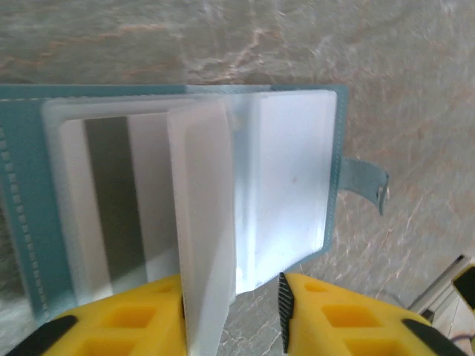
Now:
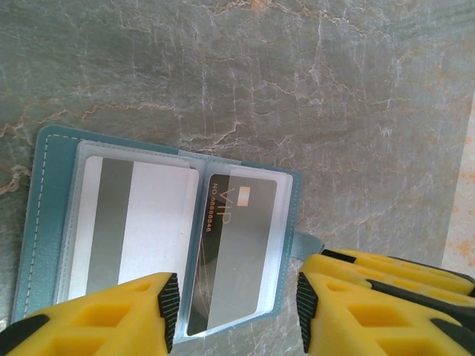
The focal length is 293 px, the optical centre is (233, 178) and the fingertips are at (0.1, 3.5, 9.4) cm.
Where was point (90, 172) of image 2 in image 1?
[71, 144]
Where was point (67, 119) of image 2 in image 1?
[18, 72]
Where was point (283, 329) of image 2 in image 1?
[332, 260]
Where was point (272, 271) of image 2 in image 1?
[319, 207]
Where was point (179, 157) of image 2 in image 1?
[189, 96]
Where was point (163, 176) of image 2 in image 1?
[173, 128]
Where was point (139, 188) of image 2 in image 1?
[144, 151]
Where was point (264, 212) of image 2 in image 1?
[305, 144]
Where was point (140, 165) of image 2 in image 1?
[139, 118]
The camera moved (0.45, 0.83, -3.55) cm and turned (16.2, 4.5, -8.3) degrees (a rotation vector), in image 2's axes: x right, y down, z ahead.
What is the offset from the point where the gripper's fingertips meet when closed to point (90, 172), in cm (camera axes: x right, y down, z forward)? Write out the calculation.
Match in image 1: (71, 144)
Lens distortion: small
With the camera's turn undone = (71, 144) rotated by (-16.2, -4.5, 8.3) degrees = (41, 202)
Shift in x = 41 - 90 = -49 px
Pixels from centre = 41 - 233 = -192 px
Depth = (focal length × move right - pixels from centre × move ahead) / shift = (293 × 0.45 - (-192) × (-3.55)) / (-49) = (131.85 - 681.6) / (-49) = -549.75 / (-49) = 11.2 cm
Right of the camera = (x - centre x) × depth / focal length = (90 - 233) × 11.2 / 293 = -5.5 cm
Down from the camera = (y - centre y) × depth / focal length = (172 - 178) × 11.2 / 293 = -0.2 cm
From the fingertips = (right, down, depth) - fingertips = (-5.5, -0.2, 11.2) - (0.1, 3.5, 9.4) = (-5.6, -3.7, 1.8) cm
Would the fingertips close on that exact spot? no
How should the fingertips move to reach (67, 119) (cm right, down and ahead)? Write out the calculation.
Match in image 1: (18, 72)
Lens distortion: small
With the camera's turn undone = (18, 72) rotated by (-16.2, -4.5, 8.3) degrees = (10, 125)
Shift in x = 10 - 67 = -57 px
Pixels from centre = 10 - 233 = -223 px
Depth = (focal length × move right - pixels from centre × move ahead) / shift = (293 × 0.45 - (-223) × (-3.55)) / (-57) = (131.85 - 791.65) / (-57) = -659.8 / (-57) = 11.6 cm
Right of the camera = (x - centre x) × depth / focal length = (67 - 233) × 11.6 / 293 = -6.6 cm
Down from the camera = (y - centre y) × depth / focal length = (119 - 178) × 11.6 / 293 = -2.3 cm
From the fingertips = (right, down, depth) - fingertips = (-6.6, -2.3, 11.6) - (0.1, 3.5, 9.4) = (-6.7, -5.8, 2.2) cm
Would the fingertips close on that exact spot? no
